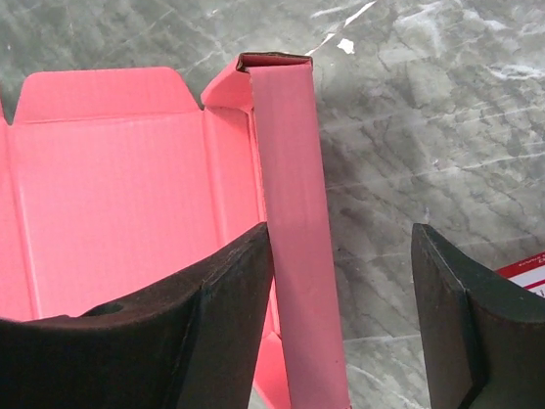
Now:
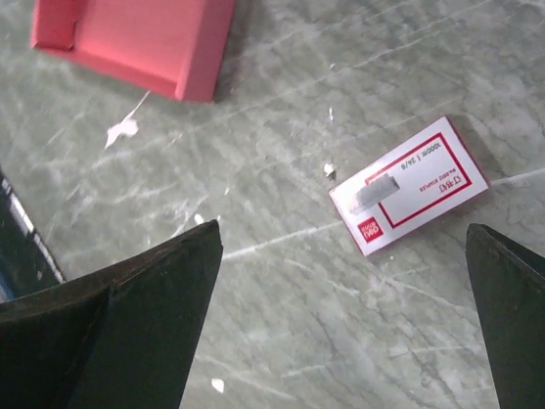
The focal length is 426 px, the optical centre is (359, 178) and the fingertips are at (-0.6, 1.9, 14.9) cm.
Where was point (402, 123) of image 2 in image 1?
[513, 241]
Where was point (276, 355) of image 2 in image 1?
out of view
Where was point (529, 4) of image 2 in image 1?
out of view
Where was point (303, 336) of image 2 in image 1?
out of view
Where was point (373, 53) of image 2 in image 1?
[489, 156]
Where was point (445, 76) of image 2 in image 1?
out of view
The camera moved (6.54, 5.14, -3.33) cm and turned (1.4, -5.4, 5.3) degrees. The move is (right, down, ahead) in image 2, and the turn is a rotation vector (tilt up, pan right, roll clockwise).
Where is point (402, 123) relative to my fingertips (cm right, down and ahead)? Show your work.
In image 1: (513, 241)
Lens distortion: small
Without the rotation = (513, 241) rotated by (-1.4, 5.4, -5.3) degrees = (567, 237)
Shift in x = 567 − 402 = 165 px
Pixels from centre = 567 − 359 = 208 px
Depth = (focal length × move right − pixels from centre × move ahead) / shift = (426 × 6.54 − 208 × (-3.33)) / 165 = (2786.04 − (-692.64)) / 165 = 3478.68 / 165 = 21.1 cm
Right of the camera = (x − centre x) × depth / focal length = (402 − 359) × 21.1 / 426 = 2.1 cm
Down from the camera = (y − centre y) × depth / focal length = (123 − 178) × 21.1 / 426 = -2.7 cm
From the fingertips = (right, down, depth) − fingertips = (2.1, -2.7, 21.1) − (-0.6, 1.9, 14.9) = (2.7, -4.6, 6.2) cm
If I closed now, would that point be between the fingertips? no
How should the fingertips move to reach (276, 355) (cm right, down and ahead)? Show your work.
In image 1: out of view, so can't triangulate
Estimated depth ≈ 25.0 cm
Right of the camera = (x − centre x) × depth / focal length = (276 − 359) × 25.0 / 426 = -4.9 cm
Down from the camera = (y − centre y) × depth / focal length = (355 − 178) × 25.0 / 426 = 10.4 cm
From the fingertips = (right, down, depth) − fingertips = (-4.9, 10.4, 25.0) − (-0.6, 1.9, 14.9) = (-4.3, 8.5, 10.1) cm
If I closed now, would that point be between the fingertips? no
